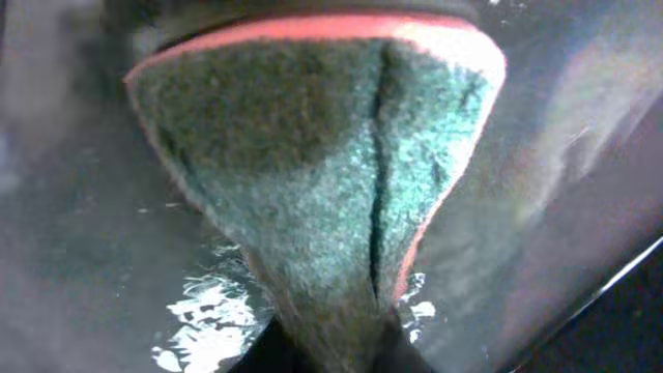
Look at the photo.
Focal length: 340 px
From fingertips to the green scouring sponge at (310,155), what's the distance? 55 millimetres
